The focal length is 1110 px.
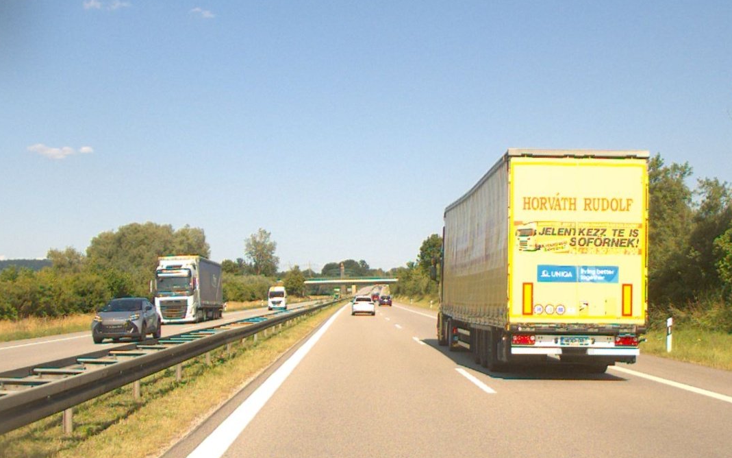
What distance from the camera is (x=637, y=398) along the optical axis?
55.2 ft

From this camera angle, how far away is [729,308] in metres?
36.5

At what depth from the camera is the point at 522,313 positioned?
18.6m

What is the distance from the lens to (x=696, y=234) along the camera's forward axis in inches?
1554

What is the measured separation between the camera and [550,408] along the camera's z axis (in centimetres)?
1518

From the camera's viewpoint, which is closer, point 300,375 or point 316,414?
point 316,414

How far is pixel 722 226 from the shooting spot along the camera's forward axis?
38.8 meters

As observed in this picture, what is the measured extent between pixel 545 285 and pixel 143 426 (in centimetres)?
852

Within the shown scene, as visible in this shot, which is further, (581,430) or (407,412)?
(407,412)

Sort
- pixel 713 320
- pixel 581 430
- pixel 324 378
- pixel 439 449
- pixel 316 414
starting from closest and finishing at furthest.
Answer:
pixel 439 449 → pixel 581 430 → pixel 316 414 → pixel 324 378 → pixel 713 320

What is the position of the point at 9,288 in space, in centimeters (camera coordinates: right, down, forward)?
(-2576, 408, 8005)

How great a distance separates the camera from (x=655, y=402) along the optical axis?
52.8 feet

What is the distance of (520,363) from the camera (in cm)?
1927

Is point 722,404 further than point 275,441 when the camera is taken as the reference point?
Yes

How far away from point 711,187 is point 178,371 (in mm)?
26100

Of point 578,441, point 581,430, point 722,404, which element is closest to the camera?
point 578,441

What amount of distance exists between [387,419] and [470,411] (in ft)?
4.92

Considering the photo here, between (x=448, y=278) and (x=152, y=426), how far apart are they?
20600 mm

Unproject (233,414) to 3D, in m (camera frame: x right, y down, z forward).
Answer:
(-1.70, 2.27, 14.14)

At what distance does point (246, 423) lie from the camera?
1318 cm

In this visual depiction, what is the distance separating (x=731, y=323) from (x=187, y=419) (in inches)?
1004

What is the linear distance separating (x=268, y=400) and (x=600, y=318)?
6.18 meters

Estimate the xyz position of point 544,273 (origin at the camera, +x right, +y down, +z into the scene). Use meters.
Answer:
(3.13, 0.74, 19.34)
